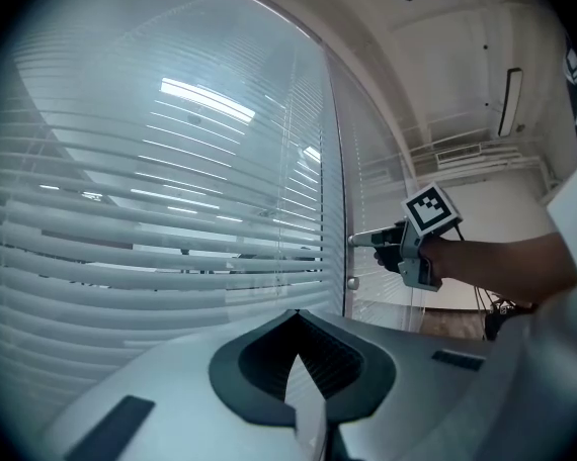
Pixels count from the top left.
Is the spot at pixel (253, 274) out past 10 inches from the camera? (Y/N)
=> N
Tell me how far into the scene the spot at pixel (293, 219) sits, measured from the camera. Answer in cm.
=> 24.1 centimeters
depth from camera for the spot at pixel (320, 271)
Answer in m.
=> 0.265 meters
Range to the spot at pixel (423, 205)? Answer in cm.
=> 17.4 centimeters
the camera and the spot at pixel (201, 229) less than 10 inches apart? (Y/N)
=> Y
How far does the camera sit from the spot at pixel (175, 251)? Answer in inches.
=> 5.3 inches
